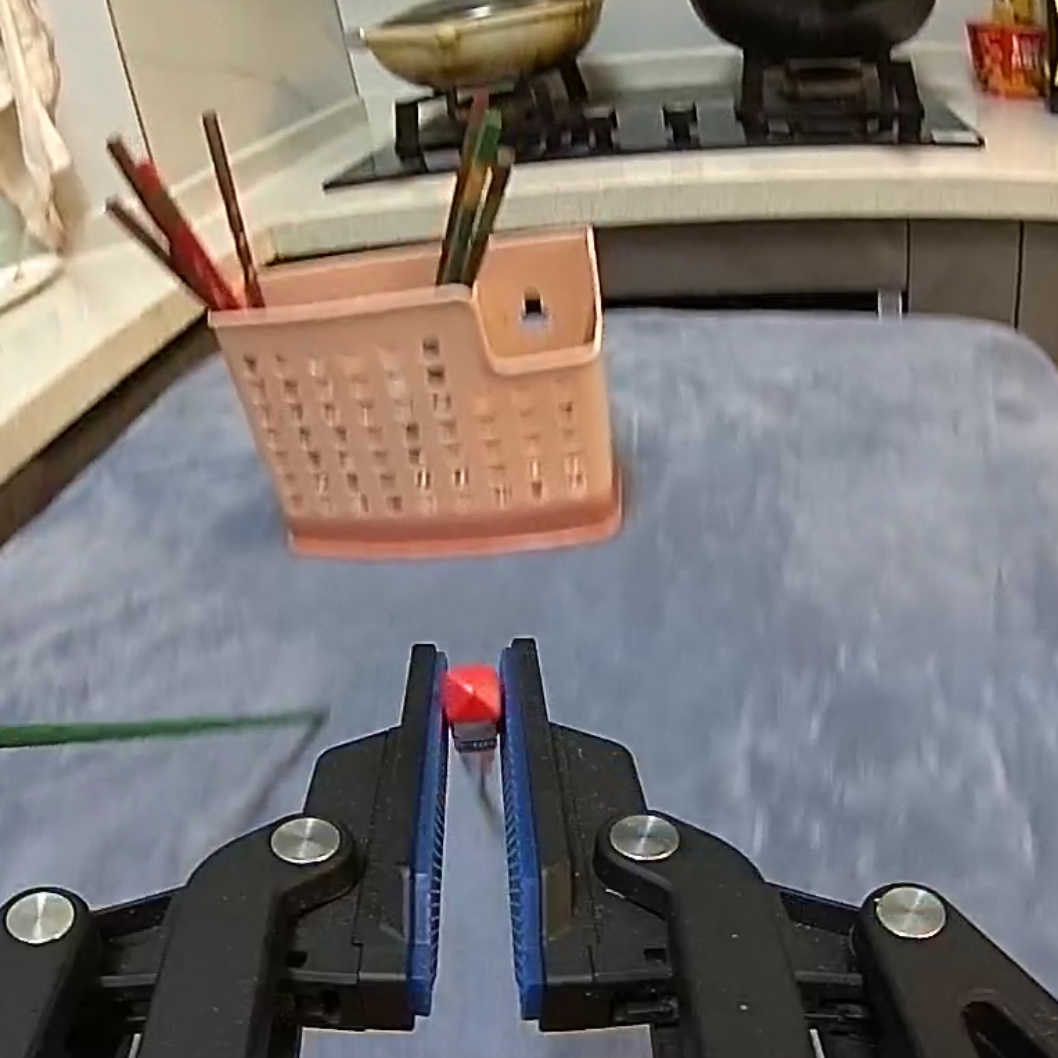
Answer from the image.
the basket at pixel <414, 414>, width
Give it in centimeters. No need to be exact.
around 18 centimeters
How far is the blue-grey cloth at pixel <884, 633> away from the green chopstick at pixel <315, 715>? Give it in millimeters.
around 255 millimeters
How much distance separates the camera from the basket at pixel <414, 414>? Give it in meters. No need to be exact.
around 0.41 meters
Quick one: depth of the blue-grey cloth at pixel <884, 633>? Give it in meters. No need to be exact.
around 0.34 meters
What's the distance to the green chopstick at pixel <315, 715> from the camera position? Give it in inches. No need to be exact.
around 14 inches
